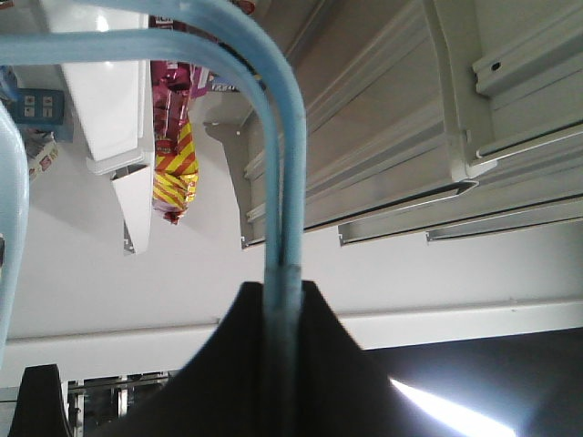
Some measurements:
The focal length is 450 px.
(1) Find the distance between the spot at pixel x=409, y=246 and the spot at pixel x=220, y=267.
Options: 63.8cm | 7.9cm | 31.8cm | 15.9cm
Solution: 63.8cm
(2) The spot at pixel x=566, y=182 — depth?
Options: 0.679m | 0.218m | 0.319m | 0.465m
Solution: 0.679m
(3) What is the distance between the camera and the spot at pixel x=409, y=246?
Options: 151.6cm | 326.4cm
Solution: 151.6cm
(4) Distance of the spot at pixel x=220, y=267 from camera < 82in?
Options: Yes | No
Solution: Yes
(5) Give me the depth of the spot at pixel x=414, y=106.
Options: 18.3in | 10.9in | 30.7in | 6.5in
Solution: 18.3in
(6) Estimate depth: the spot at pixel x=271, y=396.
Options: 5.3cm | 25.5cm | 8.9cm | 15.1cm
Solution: 8.9cm
